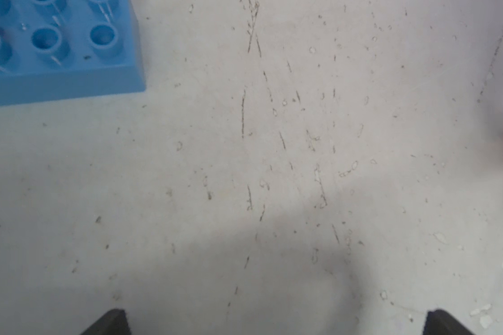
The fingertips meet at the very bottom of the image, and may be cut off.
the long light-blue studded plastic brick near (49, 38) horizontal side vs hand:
Left.
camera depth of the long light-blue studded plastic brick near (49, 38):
96 mm.
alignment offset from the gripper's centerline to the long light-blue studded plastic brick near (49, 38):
73 mm to the left; 76 mm up.
